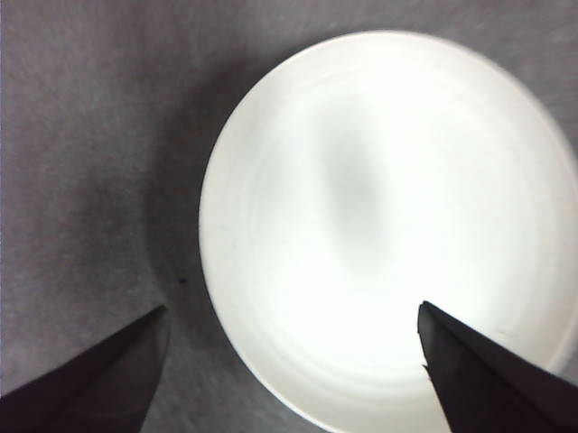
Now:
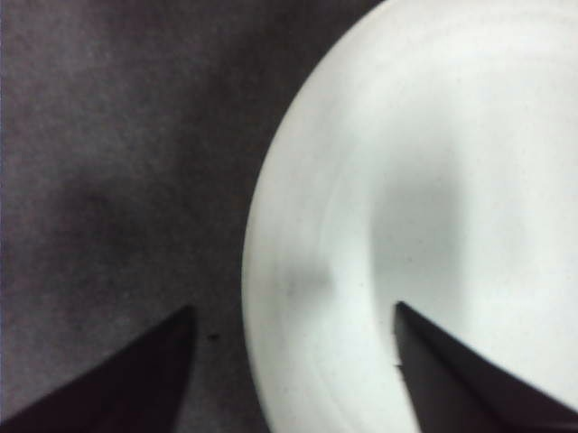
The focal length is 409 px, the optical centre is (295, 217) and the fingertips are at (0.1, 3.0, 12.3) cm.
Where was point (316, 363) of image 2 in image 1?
[254, 293]
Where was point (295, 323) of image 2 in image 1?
[238, 266]
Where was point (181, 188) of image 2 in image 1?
[158, 182]
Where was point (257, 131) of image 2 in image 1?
[208, 143]
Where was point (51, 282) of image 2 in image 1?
[70, 247]
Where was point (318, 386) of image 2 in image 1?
[255, 306]
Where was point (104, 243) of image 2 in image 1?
[106, 219]
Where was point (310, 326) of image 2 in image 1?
[249, 268]
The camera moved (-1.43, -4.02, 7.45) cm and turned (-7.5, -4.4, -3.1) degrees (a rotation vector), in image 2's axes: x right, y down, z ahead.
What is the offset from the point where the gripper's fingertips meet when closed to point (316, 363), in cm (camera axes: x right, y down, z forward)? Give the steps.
Match in image 1: (254, 293)
Lens distortion: small
Without the rotation = (254, 293) rotated by (7.5, 4.4, 3.1) degrees = (283, 237)
Parallax in y = 237 - 363 = -126 px
Pixels from centre = 237 - 217 = 20 px
Depth = (focal length * move down - pixels from centre * move ahead) / parallax = (409 * (-4.02) - 20 * 7.45) / (-126) = (-1644.18 - 149) / (-126) = -1793.18 / (-126) = 14.2 cm
Right of the camera = (x - centre x) * depth / focal length = (316 - 295) * 14.2 / 409 = 0.7 cm
Down from the camera = (y - centre y) * depth / focal length = (363 - 217) * 14.2 / 409 = 5.1 cm
Offset = (right, down, depth) - fingertips = (0.7, 5.1, 14.2) - (0.1, 3.0, 12.3) = (0.6, 2.1, 1.9) cm
Between the fingers? no
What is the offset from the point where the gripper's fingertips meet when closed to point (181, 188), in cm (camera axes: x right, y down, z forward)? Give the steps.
Match in image 1: (158, 182)
Lens distortion: small
Without the rotation = (158, 182) rotated by (7.5, 4.4, 3.1) degrees = (193, 122)
Parallax in y = 122 - 188 = -66 px
Pixels from centre = 122 - 217 = -95 px
Depth = (focal length * move down - pixels from centre * move ahead) / parallax = (409 * (-4.02) - (-95) * 7.45) / (-66) = (-1644.18 - (-707.75)) / (-66) = -936.43 / (-66) = 14.2 cm
Right of the camera = (x - centre x) * depth / focal length = (181 - 295) * 14.2 / 409 = -4.0 cm
Down from the camera = (y - centre y) * depth / focal length = (188 - 217) * 14.2 / 409 = -1.0 cm
Offset = (right, down, depth) - fingertips = (-4.0, -1.0, 14.2) - (0.1, 3.0, 12.3) = (-4.1, -4.0, 1.9) cm
Between the fingers? no
